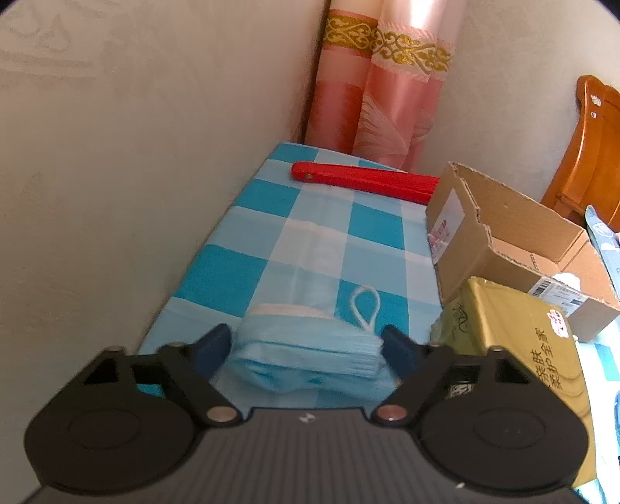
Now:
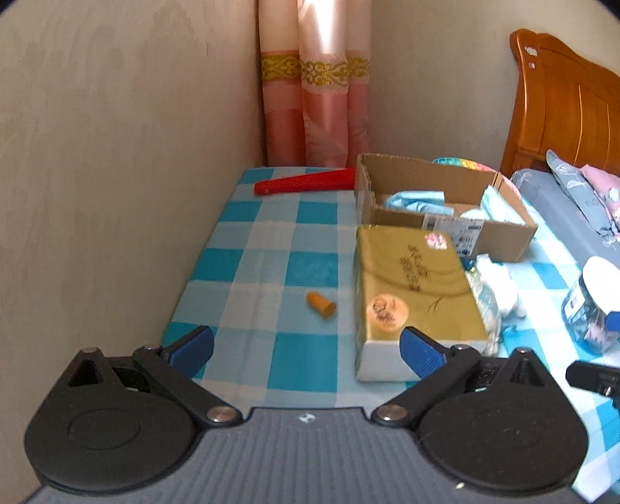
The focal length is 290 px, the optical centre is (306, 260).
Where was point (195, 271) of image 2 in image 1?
[184, 281]
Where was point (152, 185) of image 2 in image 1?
[132, 120]
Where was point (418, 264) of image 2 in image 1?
[549, 363]
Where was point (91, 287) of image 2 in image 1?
out of view
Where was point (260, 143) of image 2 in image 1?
[302, 116]
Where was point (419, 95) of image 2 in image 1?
[474, 112]
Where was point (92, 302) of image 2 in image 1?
out of view
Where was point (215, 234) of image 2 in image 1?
[225, 224]
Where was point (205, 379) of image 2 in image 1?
hidden
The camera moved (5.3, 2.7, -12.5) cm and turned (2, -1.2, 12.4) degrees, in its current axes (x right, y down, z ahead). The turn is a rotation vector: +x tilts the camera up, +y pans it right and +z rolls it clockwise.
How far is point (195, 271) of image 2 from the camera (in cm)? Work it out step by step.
Same point in image 1: (184, 281)
Lens distortion: too large to triangulate
Estimated depth ≈ 31.9 cm
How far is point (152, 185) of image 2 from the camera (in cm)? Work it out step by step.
Same point in image 1: (132, 120)
Lens distortion: too large to triangulate
Estimated depth ≈ 22.6 cm
